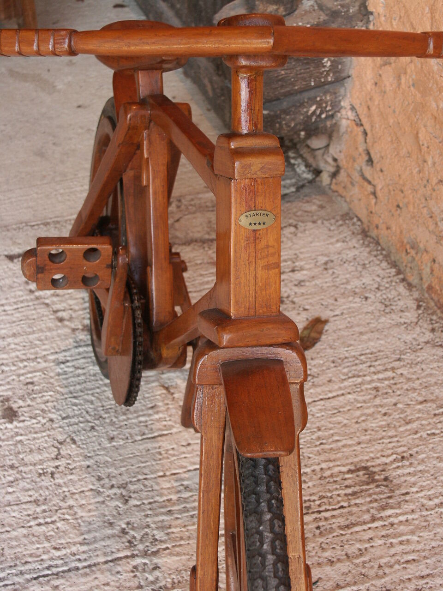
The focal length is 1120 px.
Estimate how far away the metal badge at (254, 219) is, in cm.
116.5
